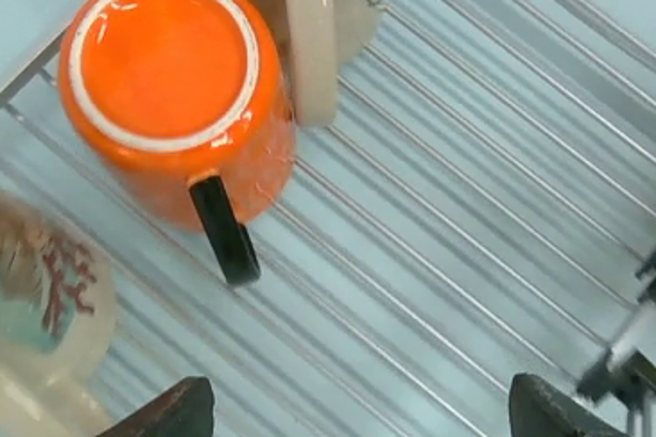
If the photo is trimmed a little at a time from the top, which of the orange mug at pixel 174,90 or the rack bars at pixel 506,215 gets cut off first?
the orange mug
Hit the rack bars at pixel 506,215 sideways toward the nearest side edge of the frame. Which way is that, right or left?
right
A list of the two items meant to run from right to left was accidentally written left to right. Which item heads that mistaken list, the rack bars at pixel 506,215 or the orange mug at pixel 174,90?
the orange mug
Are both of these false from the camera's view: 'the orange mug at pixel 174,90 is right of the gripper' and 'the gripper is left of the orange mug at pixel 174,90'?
yes
